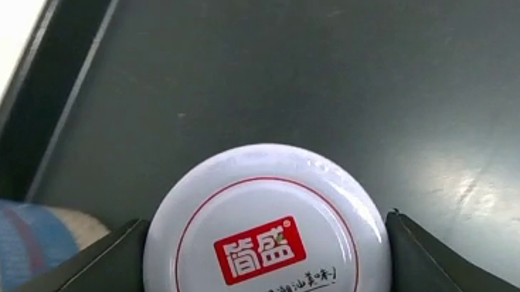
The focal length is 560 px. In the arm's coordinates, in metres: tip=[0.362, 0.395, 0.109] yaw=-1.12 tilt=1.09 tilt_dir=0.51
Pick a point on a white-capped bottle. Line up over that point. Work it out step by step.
White-capped bottle: at (268, 272)
Going straight down, the gripper lands at: (268, 230)
Offset right in the image ≈ 0.003 m
Offset up in the image ≈ -0.012 m
Image right, in the arm's axes = (cos(yaw), sin(yaw)) = (cos(-1.12), sin(-1.12)) = (0.436, -0.900)
Image up, in the arm's axes = (-sin(yaw), cos(yaw)) = (0.900, 0.436)
Move = offset right × image right + offset up × image up = 0.003 × (0.436, -0.900) + (-0.012) × (0.900, 0.436) = (-0.009, -0.008) m
New position = tip + move = (0.362, 0.395) + (-0.009, -0.008) = (0.353, 0.387) m
Length of the move = √((-0.009)² + (-0.008)²) = 0.012 m
Lined up before moving (within 0.02 m)? 0.012 < 0.02, so yes
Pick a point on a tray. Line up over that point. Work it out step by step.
Tray: at (400, 24)
Going straight down, the gripper lands at: (268, 230)
Offset right in the image ≈ 0.046 m
Offset up in the image ≈ 0.093 m
Image right, in the arm's axes = (cos(yaw), sin(yaw)) = (cos(-1.12), sin(-1.12)) = (0.436, -0.900)
Image up, in the arm's axes = (-sin(yaw), cos(yaw)) = (0.900, 0.436)
Move = offset right × image right + offset up × image up = 0.046 × (0.436, -0.900) + 0.093 × (0.900, 0.436) = (0.104, -0.001) m
New position = tip + move = (0.362, 0.395) + (0.104, -0.001) = (0.466, 0.394) m
Length of the move = √(0.104² + (-0.001)²) = 0.104 m
Lined up before moving (within 0.02 m)? 0.104 ≥ 0.02, so no
